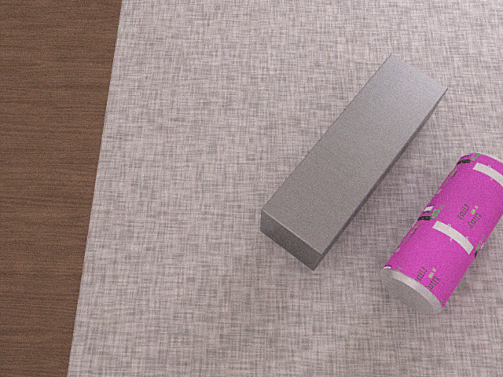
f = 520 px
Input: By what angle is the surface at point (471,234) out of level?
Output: 27°
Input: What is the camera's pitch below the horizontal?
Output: 68°
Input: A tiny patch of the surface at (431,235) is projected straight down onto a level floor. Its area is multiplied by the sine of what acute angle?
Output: 62°
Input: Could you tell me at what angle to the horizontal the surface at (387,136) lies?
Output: 0°
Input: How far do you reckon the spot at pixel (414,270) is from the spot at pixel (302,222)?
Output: 9 centimetres
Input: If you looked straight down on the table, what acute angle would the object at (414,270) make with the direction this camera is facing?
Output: 38°
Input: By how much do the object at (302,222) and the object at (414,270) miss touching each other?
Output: 4 centimetres
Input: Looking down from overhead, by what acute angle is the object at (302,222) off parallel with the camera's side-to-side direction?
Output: 52°
